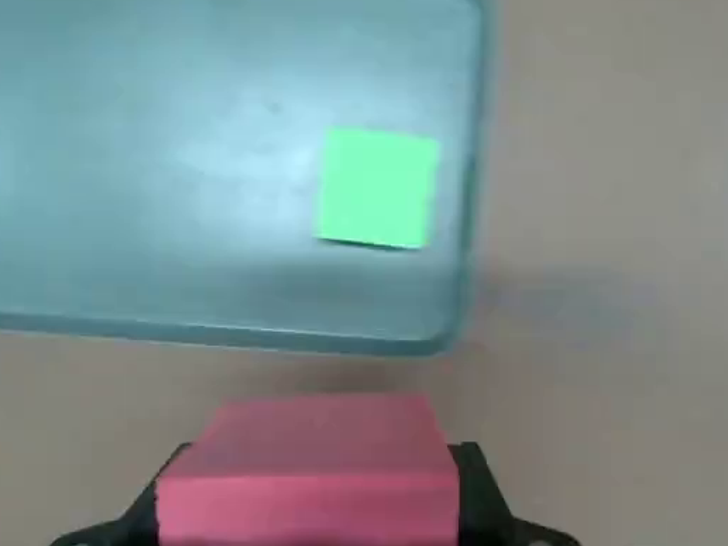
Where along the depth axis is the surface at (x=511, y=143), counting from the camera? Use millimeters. 363 millimeters
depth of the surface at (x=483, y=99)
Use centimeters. 35.7 centimeters
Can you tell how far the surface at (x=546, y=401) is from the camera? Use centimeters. 38.4 centimeters
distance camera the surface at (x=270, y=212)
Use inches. 14.3 inches
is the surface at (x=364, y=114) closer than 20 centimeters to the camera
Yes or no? No
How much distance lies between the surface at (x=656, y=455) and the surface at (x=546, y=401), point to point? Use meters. 0.094 meters
